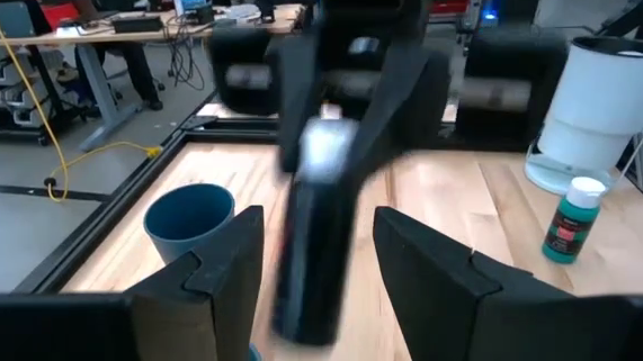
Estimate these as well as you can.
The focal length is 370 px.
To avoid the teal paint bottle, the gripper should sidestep left.
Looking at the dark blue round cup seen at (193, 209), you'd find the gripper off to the right in this shot.
